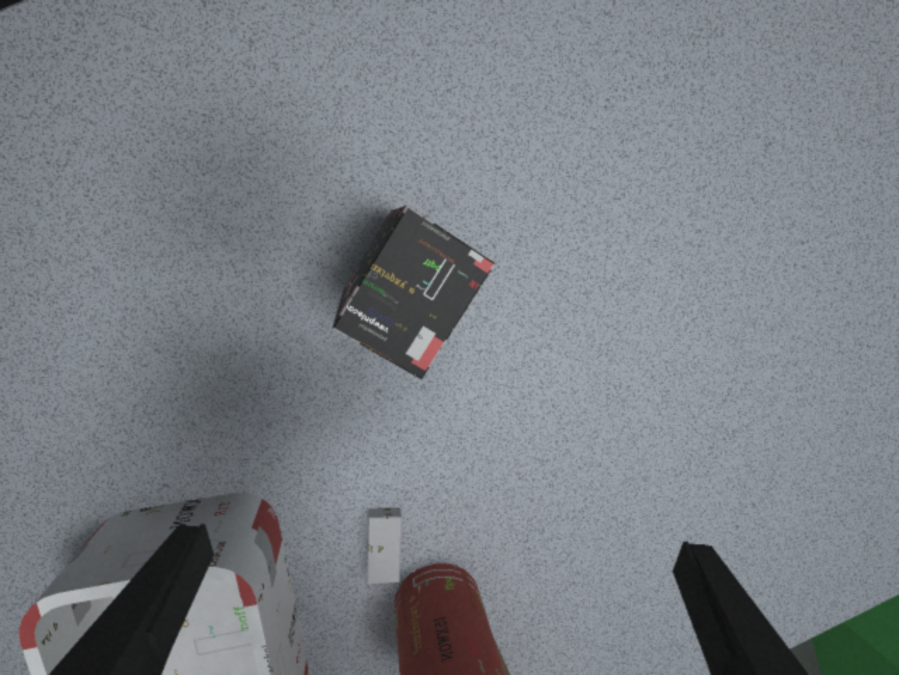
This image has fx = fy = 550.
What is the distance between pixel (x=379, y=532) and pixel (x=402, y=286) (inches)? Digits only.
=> 9.0
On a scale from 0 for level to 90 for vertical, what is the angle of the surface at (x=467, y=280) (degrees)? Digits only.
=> 0
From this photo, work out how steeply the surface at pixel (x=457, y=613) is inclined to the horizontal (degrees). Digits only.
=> 90
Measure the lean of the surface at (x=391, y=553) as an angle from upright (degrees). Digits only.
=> 90
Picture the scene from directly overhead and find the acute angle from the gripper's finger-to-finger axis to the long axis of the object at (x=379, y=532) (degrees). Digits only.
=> 89
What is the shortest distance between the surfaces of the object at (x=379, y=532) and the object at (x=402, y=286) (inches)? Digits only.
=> 5.4
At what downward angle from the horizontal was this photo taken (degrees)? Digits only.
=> 75
